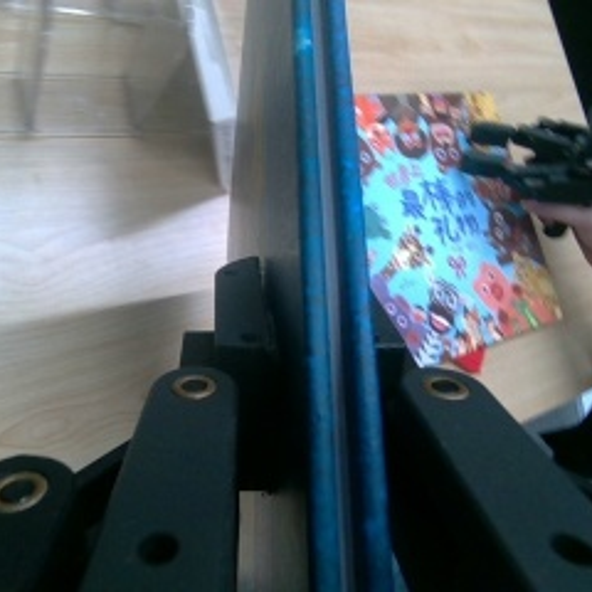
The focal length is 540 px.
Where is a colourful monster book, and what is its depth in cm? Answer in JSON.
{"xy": [462, 289], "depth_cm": 50.6}
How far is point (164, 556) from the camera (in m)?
0.05
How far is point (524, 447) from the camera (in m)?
0.06
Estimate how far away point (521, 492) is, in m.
0.06
